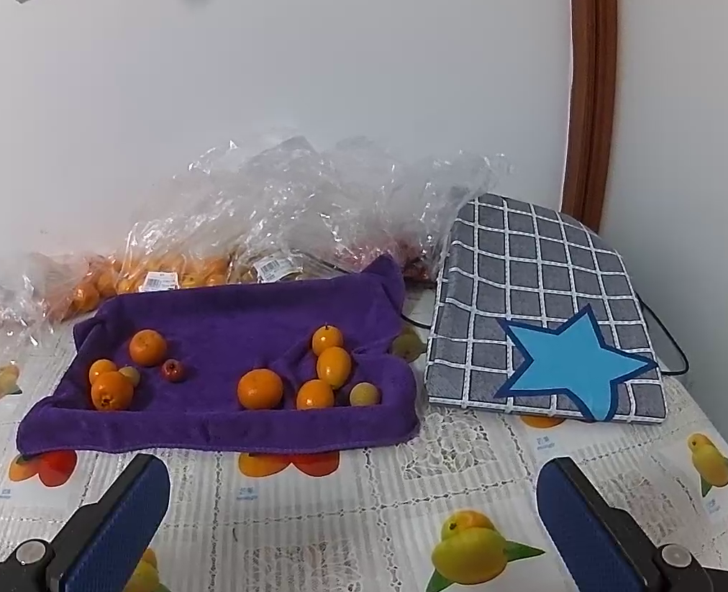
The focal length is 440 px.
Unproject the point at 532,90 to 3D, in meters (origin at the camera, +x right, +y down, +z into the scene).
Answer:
(0.264, -0.326, 0.608)

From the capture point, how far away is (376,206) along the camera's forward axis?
0.513 metres

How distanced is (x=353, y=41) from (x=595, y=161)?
1.359ft

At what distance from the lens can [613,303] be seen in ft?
1.478

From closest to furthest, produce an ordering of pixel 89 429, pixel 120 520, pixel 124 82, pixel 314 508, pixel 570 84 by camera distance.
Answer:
1. pixel 120 520
2. pixel 314 508
3. pixel 89 429
4. pixel 124 82
5. pixel 570 84

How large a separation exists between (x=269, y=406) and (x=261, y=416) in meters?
0.037

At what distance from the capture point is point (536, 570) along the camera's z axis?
24.1 centimetres

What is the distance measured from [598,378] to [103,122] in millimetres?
702

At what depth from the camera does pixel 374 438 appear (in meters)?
0.339

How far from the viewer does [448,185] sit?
1.649 ft

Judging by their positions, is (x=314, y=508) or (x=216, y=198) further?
(x=216, y=198)

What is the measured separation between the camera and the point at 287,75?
55.4 cm

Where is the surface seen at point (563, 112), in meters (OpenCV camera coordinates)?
(0.325, -0.305, 0.630)

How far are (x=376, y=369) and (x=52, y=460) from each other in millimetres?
327

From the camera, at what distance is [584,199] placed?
26.15 inches

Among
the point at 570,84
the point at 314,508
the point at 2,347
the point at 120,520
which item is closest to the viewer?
the point at 120,520

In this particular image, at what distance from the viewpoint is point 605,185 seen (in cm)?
63.2

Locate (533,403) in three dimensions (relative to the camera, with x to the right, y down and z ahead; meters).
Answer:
(0.147, 0.091, 0.356)

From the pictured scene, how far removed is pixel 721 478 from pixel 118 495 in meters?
0.437

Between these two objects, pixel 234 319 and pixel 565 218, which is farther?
pixel 565 218

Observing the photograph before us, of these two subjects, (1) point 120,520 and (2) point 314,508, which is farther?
(2) point 314,508

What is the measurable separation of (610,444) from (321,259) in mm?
386

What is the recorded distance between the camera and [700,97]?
38.8 cm
